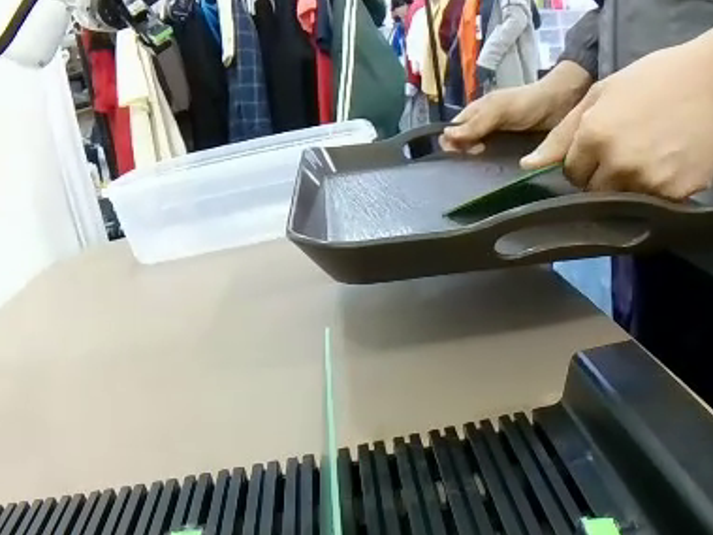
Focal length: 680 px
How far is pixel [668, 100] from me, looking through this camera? 33.9 centimetres
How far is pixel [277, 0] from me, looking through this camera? 189.3 centimetres
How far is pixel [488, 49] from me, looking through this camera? 317.5 centimetres
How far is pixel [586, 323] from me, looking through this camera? 40.1 centimetres
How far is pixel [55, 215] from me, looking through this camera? 194.8 centimetres
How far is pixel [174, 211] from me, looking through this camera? 75.8 centimetres
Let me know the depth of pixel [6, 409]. 44.1 centimetres
